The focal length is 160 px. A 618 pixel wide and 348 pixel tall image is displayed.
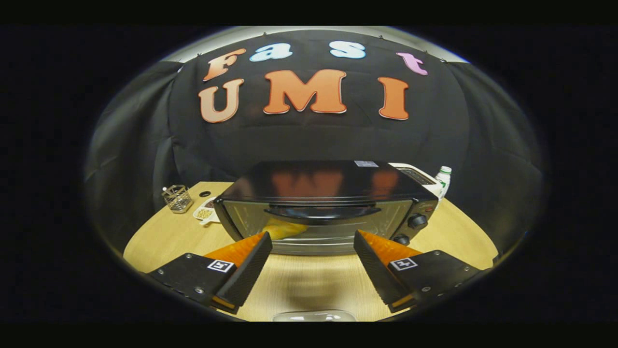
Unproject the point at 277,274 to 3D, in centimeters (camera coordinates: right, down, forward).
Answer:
(-7.5, 22.8, 27.0)

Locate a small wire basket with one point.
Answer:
[177, 198]

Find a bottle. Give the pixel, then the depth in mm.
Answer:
[443,180], 408 mm

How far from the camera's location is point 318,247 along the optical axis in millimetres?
294

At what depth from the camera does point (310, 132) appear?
799 millimetres

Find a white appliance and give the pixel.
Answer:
[415, 175]

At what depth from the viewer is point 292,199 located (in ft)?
0.764

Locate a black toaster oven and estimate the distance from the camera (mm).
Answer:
(328, 193), 251 mm

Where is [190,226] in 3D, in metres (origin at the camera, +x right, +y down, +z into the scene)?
(-0.418, 0.179, 0.392)

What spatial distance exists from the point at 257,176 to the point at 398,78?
0.936 m

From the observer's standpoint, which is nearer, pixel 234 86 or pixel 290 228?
pixel 290 228

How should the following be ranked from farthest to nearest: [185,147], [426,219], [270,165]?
[185,147] → [270,165] → [426,219]

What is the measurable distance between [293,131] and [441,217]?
82.6 cm

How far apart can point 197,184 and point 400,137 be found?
48.31 inches

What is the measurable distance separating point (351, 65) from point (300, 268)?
100.7 cm

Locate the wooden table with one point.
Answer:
[164,241]

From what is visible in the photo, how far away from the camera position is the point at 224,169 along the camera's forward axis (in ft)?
3.041

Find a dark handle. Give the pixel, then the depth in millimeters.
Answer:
(322, 213), 207 millimeters

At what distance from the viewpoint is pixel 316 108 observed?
28.94 inches

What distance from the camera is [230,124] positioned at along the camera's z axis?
2.598ft

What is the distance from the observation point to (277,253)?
32.2 centimetres

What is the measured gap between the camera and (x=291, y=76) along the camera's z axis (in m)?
0.655

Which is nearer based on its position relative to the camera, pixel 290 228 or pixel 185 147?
pixel 290 228
